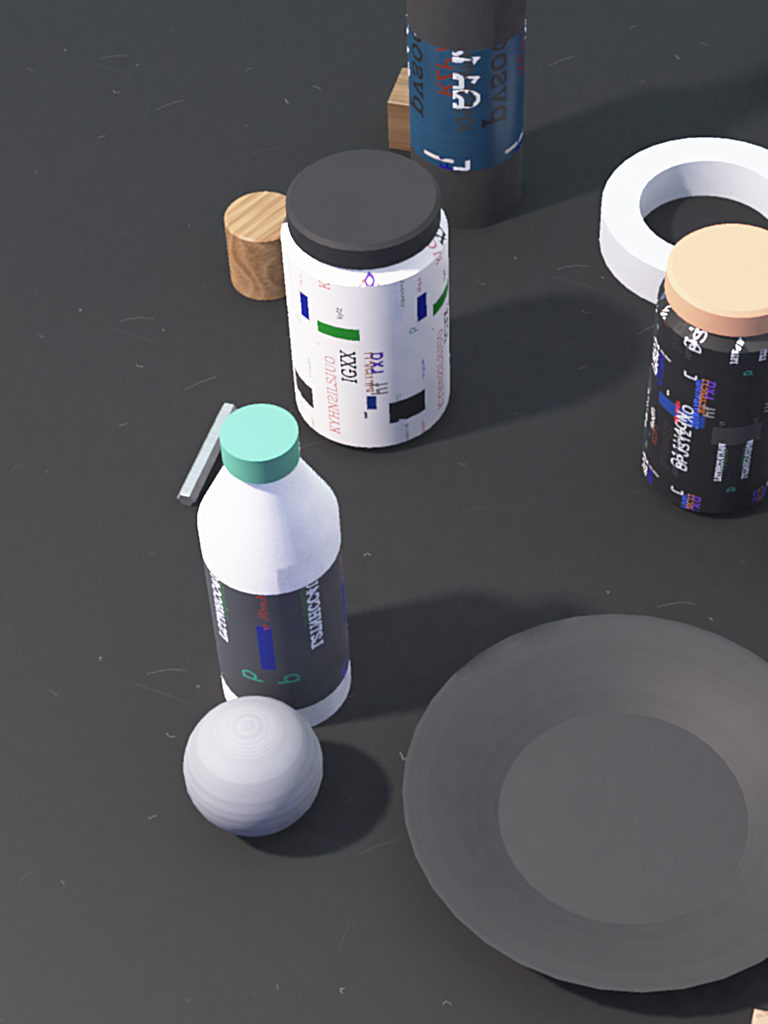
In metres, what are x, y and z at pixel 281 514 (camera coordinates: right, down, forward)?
(-0.040, 0.001, 0.770)

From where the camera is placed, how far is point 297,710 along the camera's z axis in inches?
33.42

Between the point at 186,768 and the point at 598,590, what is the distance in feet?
0.705

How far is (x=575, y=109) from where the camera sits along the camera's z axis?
1.138 metres

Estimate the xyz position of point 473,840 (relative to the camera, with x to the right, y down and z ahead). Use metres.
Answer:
(0.036, 0.133, 0.809)

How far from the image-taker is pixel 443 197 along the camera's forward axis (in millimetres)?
1060

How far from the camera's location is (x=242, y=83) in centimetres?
116.4

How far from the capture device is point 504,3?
97.2 centimetres

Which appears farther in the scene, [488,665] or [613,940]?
[488,665]

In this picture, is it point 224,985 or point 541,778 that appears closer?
point 224,985

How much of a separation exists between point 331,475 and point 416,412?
0.051 metres

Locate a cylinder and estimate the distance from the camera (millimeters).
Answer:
(257, 245), 1011 millimeters

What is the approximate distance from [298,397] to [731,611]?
0.234m

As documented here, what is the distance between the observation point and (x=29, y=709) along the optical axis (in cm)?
87.2

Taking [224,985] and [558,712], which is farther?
[558,712]

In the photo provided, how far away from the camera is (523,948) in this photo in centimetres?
76.5

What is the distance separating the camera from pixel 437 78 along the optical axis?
1.003m
